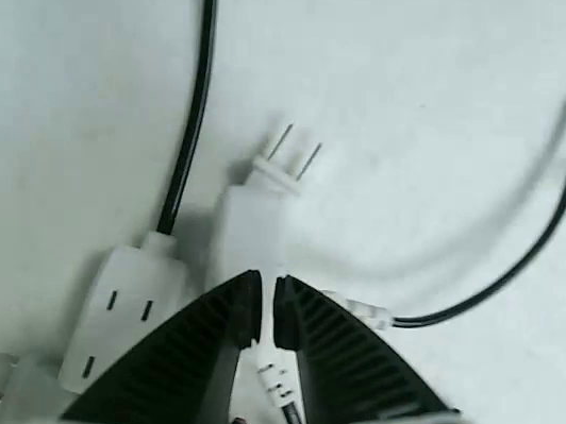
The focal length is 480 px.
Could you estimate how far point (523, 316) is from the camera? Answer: Point (523, 316) is at a depth of 0.183 meters.
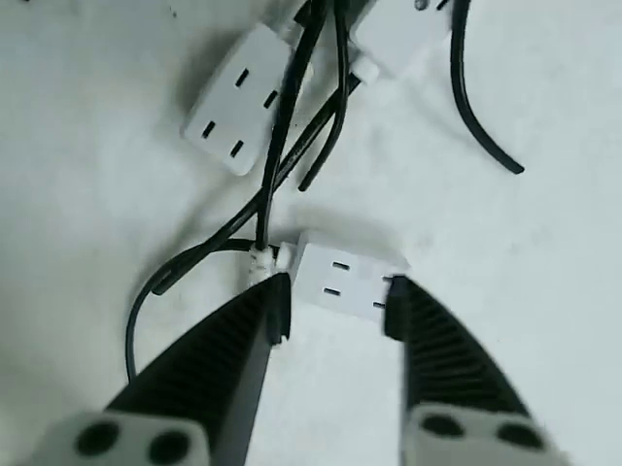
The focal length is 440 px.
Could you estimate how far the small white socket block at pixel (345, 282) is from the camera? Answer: The small white socket block at pixel (345, 282) is at a depth of 0.182 meters.
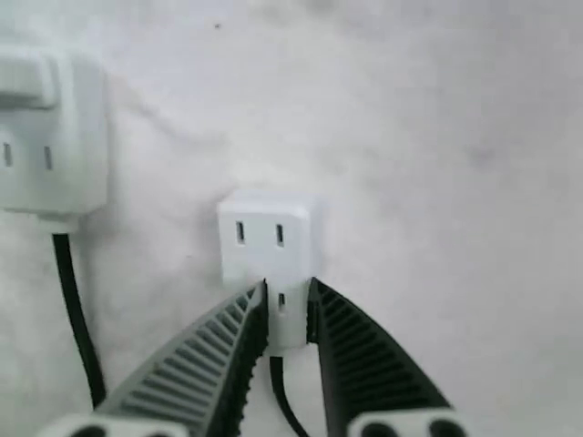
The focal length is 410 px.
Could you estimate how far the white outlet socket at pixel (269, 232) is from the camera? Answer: The white outlet socket at pixel (269, 232) is at a depth of 0.122 meters.
